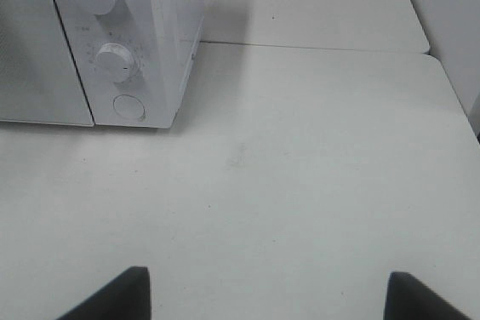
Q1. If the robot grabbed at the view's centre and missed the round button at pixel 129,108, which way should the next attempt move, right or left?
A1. left

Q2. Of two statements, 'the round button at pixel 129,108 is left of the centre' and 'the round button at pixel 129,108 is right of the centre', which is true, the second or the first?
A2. the first

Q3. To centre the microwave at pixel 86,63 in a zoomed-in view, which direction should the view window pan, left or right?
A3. left

